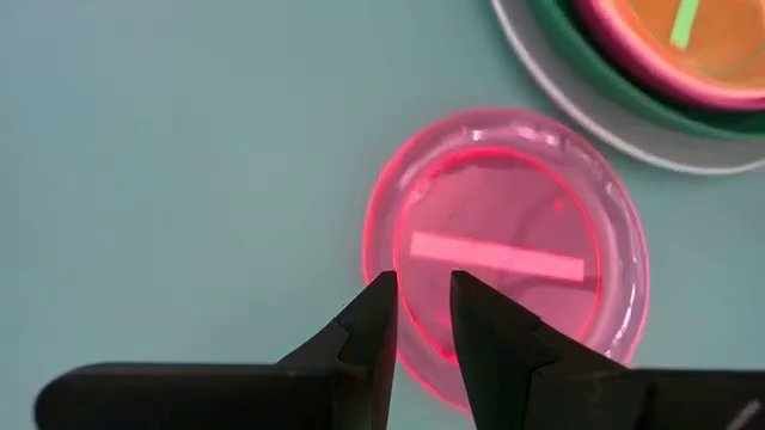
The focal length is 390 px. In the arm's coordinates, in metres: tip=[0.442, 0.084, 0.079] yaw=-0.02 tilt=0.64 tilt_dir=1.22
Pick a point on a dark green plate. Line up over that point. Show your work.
Dark green plate: at (732, 126)
Spot straight below the gripper: (368, 299)
Gap right in the picture ≈ 0.196 m
Gap up in the picture ≈ 0.093 m
Picture right, in the arm's axes = (cos(yaw), sin(yaw)) = (cos(-0.02), sin(-0.02)) = (1.000, -0.020)
Picture up, in the arm's axes = (-sin(yaw), cos(yaw)) = (0.020, 1.000)
Move = gap right × picture right + gap up × picture up = 0.196 × (1.000, -0.020) + 0.093 × (0.020, 1.000) = (0.198, 0.089) m
Goal = tip + move = (0.442, 0.084) + (0.198, 0.089) = (0.640, 0.173) m
Distance to move = √(0.198² + 0.089²) = 0.217 m
Already lined up (within 0.02 m)? 0.217 ≥ 0.02, so no
